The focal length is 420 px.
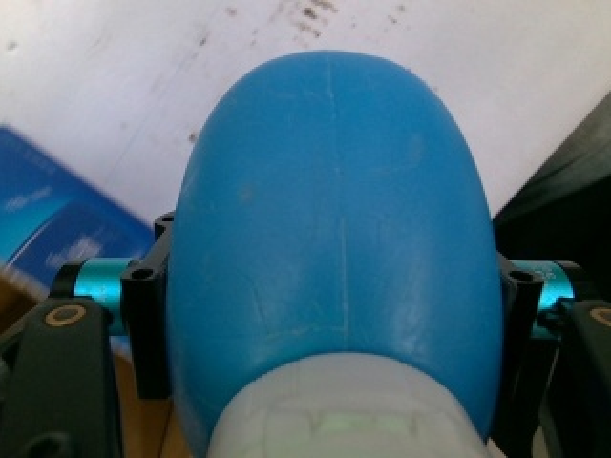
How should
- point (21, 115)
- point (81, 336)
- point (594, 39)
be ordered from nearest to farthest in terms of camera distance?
point (81, 336) < point (21, 115) < point (594, 39)

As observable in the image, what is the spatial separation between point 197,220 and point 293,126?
0.025 metres

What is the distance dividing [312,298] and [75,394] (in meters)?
0.036

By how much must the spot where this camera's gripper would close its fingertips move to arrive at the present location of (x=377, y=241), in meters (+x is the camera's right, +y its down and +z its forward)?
(0.011, -0.005, -0.043)

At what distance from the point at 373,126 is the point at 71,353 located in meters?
0.065

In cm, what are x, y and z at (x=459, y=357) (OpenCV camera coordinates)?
(2.5, 2.1, 7.0)

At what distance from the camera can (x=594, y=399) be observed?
6.4 cm

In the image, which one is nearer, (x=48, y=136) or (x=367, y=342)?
(x=367, y=342)

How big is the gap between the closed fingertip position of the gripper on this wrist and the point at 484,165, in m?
0.316

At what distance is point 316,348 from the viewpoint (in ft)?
0.211

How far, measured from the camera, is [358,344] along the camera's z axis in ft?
0.213

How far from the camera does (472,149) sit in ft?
1.233

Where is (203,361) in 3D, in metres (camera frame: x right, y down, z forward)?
(-0.017, 0.022, 0.067)

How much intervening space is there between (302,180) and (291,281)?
0.018 metres

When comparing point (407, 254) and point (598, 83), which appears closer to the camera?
point (407, 254)

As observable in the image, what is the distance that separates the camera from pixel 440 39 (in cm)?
34.5

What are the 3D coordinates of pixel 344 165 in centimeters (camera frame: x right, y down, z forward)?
(0.7, -1.2, 7.6)

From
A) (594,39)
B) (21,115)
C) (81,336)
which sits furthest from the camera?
(594,39)

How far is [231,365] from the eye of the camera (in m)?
0.065

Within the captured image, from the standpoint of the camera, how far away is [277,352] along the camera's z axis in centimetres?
6.4

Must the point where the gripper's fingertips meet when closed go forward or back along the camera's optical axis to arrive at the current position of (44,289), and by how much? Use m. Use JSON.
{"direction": "forward", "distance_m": 0.088}

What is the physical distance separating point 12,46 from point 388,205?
14.49 inches

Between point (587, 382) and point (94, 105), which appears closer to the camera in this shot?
point (587, 382)

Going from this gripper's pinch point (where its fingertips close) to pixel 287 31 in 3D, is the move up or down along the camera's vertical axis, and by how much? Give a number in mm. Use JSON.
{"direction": "up", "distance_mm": 165}

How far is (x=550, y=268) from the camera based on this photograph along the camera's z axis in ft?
0.314

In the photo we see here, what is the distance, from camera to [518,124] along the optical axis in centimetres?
37.3

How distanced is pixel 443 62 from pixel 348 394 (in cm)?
35.4
